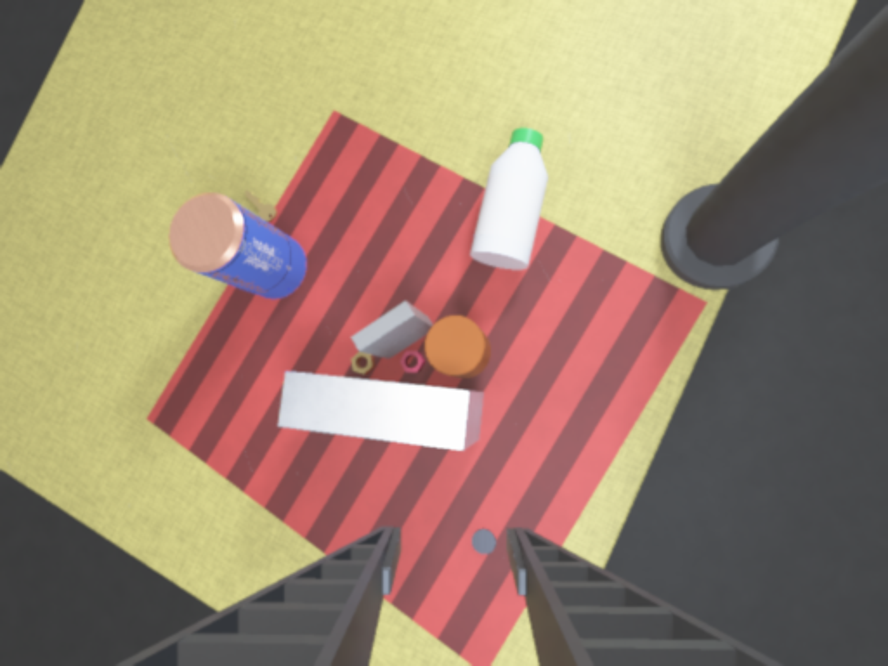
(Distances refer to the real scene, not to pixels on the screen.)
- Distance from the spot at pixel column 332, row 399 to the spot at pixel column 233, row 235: 15.0 cm
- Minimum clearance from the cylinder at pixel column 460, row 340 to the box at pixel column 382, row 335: 1.0 cm
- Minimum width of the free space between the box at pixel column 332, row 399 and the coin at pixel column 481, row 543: 7.8 cm
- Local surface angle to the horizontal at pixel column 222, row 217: 1°
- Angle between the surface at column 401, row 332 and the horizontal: 89°
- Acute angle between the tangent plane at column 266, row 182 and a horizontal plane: 0°
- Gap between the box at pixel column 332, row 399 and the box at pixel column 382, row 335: 2.2 cm
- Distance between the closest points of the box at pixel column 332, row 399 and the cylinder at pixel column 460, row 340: 1.1 cm
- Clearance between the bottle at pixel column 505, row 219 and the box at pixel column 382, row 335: 6.7 cm
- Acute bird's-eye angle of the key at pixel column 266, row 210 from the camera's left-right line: 45°
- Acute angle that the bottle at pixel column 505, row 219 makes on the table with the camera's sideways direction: 76°
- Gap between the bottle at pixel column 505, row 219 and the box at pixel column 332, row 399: 11.7 cm
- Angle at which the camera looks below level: 77°
